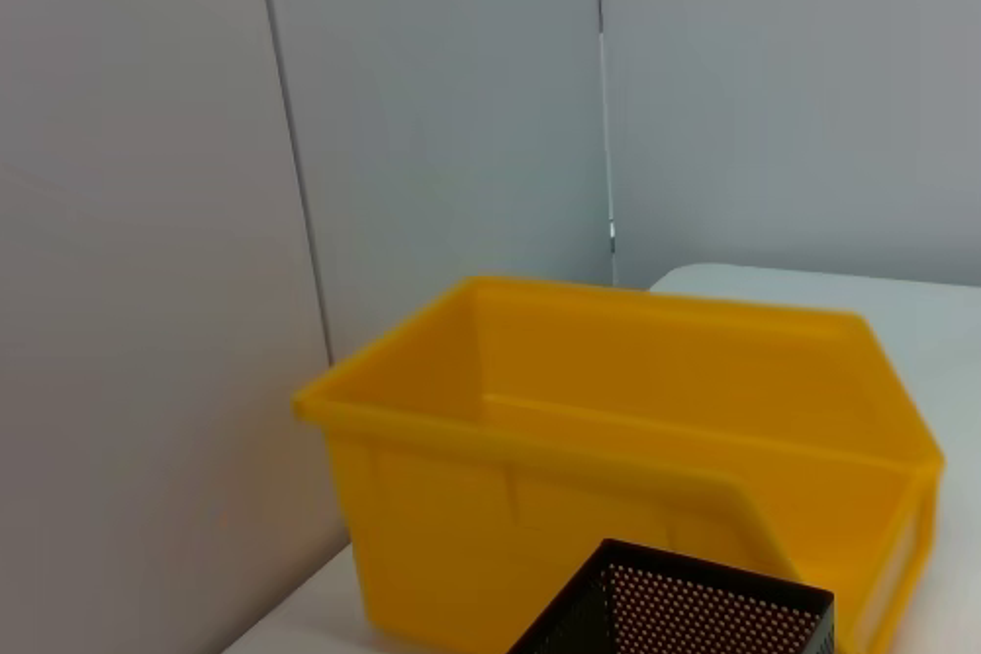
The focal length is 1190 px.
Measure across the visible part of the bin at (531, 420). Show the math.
True span ≈ 24.2 cm
Opposite edges: (328, 438), (930, 526)
Span in the image = sqrt((930 - 328)^2 + (526 - 438)^2) = 608 px
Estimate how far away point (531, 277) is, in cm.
79.4
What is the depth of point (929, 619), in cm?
48.8
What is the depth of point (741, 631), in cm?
35.5
